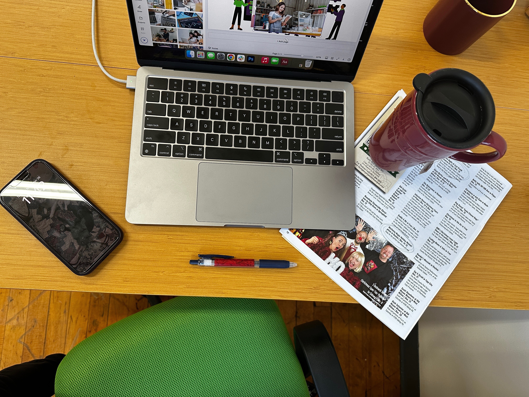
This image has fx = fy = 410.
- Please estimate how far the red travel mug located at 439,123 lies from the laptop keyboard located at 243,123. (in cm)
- Best guess: 24.7 centimetres.
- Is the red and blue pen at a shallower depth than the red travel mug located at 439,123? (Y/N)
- N
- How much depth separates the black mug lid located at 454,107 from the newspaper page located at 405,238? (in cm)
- Around 11.5 centimetres deeper.
